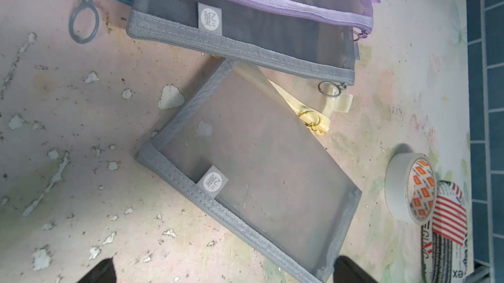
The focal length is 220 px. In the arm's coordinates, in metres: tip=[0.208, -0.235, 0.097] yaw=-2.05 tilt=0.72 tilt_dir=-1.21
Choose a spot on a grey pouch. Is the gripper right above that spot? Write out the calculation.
Grey pouch: pixel (279, 193)
Spot straight below the gripper: (166, 208)
Gap right in the image ≈ 0.110 m
Gap up in the image ≈ 0.000 m
Image right, in the arm's axes = (cos(yaw), sin(yaw)) = (cos(-2.05), sin(-2.05)) = (-0.461, -0.887)
Image up, in the arm's axes = (-sin(yaw), cos(yaw)) = (0.887, -0.461)
Move = gap right · image right + gap up · image up = 0.110 · (-0.461, -0.887) + 0.000 · (0.887, -0.461) = (-0.051, -0.098) m
New position = tip + move = (0.208, -0.235) + (-0.051, -0.098) = (0.157, -0.333) m
Distance to move = √((-0.051)² + (-0.098)²) = 0.110 m
Lined up (within 0.02 m)? 0.110 ≥ 0.02, so no
